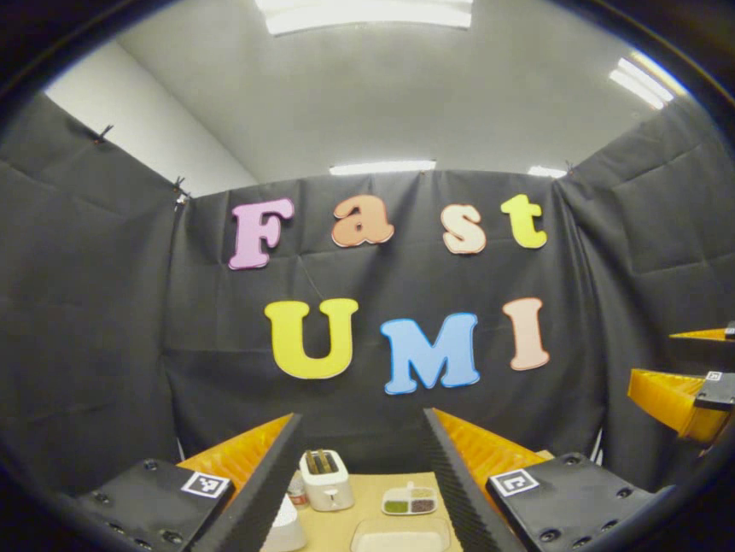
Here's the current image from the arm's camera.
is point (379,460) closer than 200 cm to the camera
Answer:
Yep.
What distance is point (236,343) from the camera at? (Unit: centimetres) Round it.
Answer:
100
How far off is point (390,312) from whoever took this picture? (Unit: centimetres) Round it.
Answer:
98
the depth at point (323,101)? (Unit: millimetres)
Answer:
2150
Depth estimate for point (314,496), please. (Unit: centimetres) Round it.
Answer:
51
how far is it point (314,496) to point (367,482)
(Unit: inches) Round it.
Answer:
12
